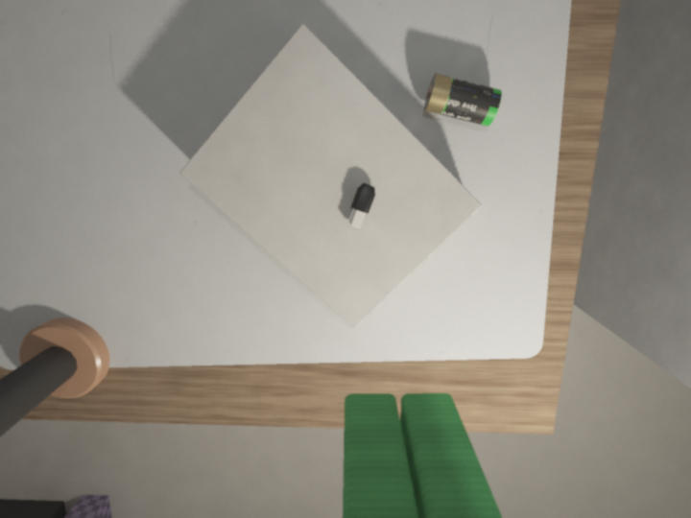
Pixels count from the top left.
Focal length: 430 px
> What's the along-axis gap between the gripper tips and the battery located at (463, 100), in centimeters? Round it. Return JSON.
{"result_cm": 32}
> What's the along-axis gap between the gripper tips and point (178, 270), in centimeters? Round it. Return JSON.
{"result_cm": 36}
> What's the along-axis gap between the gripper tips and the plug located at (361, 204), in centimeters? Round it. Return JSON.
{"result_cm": 29}
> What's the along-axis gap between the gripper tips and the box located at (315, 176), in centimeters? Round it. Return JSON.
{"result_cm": 30}
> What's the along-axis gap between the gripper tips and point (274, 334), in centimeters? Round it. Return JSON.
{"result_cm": 36}
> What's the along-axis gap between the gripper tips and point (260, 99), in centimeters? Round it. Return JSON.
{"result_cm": 30}
